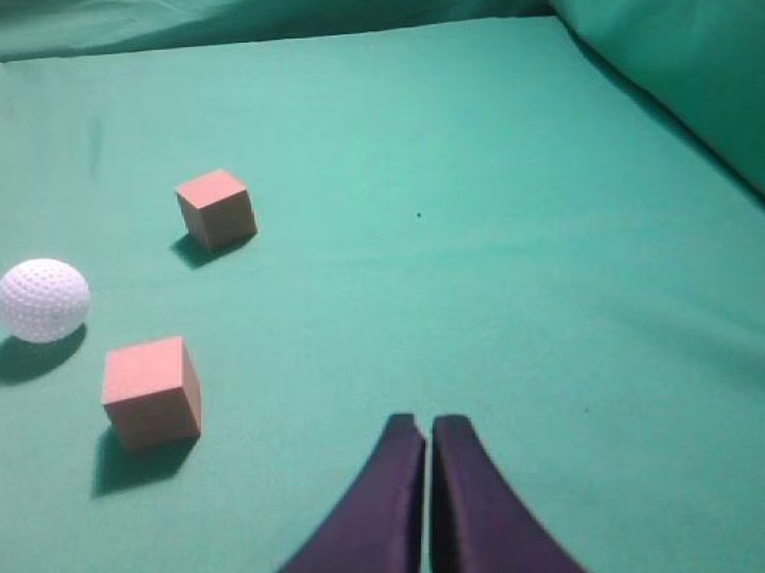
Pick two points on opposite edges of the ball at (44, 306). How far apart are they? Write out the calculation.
Real size ≈ 4.0 cm
Endpoints: (35, 258), (51, 341)
Size in the image = sqrt((51 - 35)^2 + (341 - 258)^2) = 85 px
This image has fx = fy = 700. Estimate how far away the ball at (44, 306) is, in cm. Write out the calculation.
Depth = focal length * real size / size in the image = 700 * 4.0 / 85 = 32.9 cm
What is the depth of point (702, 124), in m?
0.442
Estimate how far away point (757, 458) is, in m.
0.265
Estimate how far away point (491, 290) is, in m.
0.354
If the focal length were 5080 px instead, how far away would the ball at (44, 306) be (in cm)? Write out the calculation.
Depth = focal length * real size / size in the image = 5080 * 4.0 / 85 = 239.1 cm
